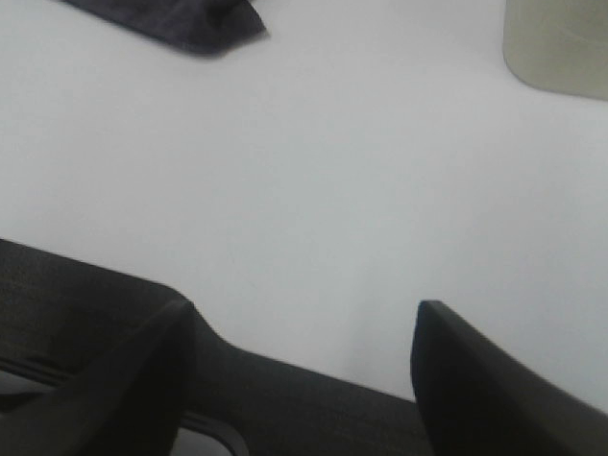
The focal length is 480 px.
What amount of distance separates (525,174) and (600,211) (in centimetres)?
5.2

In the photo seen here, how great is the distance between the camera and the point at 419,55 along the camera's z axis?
344mm

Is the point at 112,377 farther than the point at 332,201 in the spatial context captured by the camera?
No

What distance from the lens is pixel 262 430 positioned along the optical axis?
29.5 centimetres

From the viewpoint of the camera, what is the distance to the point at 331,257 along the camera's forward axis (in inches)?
12.26

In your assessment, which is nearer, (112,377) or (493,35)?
(112,377)

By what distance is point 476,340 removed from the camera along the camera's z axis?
0.320ft

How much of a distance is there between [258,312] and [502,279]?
0.156 m

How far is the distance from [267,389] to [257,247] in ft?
0.288

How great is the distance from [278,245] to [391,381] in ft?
0.357

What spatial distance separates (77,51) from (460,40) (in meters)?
0.277

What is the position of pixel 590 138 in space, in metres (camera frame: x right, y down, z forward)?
(0.196, -0.061, 0.330)

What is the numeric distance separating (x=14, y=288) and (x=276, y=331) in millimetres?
168

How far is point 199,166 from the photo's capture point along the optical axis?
1.070 ft

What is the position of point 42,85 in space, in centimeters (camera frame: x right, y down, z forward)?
(-18.4, -10.0, 33.9)

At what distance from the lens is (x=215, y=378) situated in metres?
0.301

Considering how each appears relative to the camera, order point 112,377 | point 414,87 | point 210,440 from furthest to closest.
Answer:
point 414,87, point 210,440, point 112,377

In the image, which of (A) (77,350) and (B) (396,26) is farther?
(B) (396,26)

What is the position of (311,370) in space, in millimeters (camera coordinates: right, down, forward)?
(5, 87, 297)

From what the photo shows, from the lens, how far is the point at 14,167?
0.326 meters

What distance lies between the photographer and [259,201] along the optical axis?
0.320 metres

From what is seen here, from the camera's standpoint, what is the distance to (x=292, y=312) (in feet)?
0.996

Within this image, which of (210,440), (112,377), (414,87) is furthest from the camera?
(414,87)
